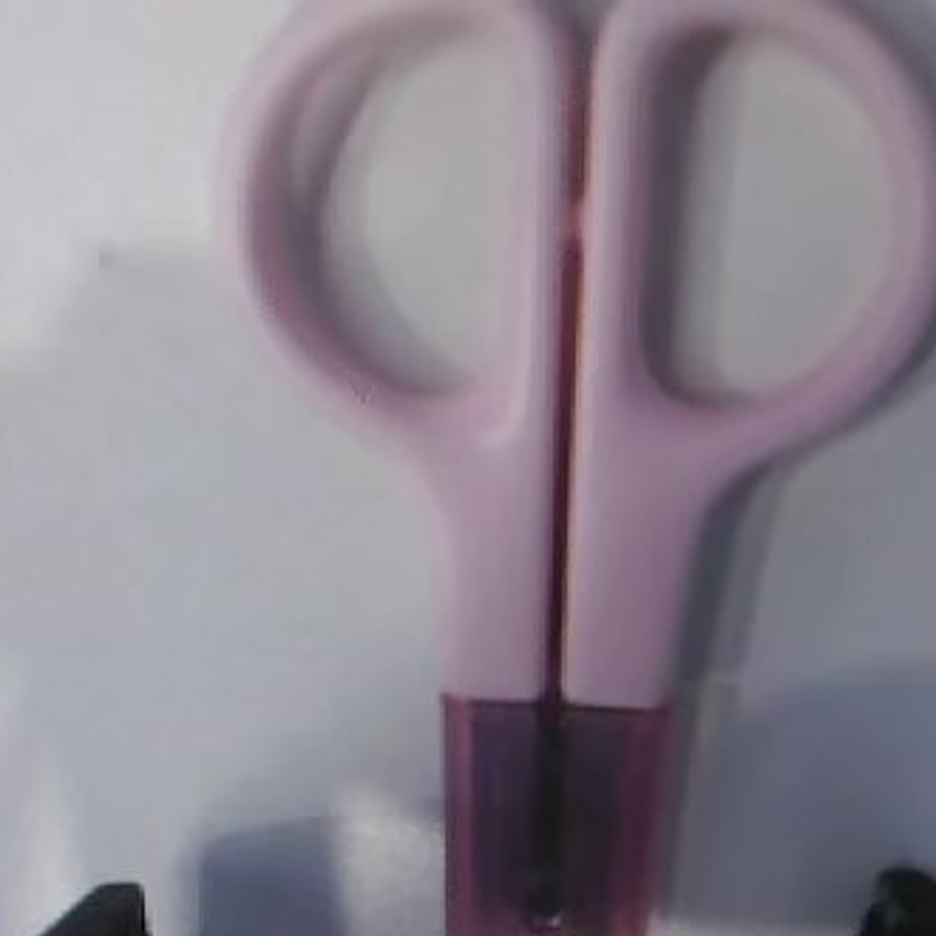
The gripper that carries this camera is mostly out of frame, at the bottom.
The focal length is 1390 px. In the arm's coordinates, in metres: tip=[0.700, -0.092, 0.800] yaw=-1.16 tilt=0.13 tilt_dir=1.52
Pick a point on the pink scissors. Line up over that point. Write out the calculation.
Pink scissors: pixel (574, 475)
Spot straight below the gripper: (498, 918)
Gap right in the image ≈ 0.006 m
Gap up in the image ≈ 0.040 m
Image right, in the arm's axes = (cos(yaw), sin(yaw)) = (cos(-1.16), sin(-1.16)) = (0.399, -0.917)
Image up, in the arm's axes = (-sin(yaw), cos(yaw)) = (0.917, 0.399)
Move = gap right × image right + gap up × image up = 0.006 × (0.399, -0.917) + 0.040 × (0.917, 0.399) = (0.039, 0.010) m
New position = tip + move = (0.700, -0.092) + (0.039, 0.010) = (0.739, -0.082) m
Length of the move = √(0.039² + 0.010²) = 0.040 m
Lined up to begin with (within 0.02 m)? 0.040 ≥ 0.02, so no
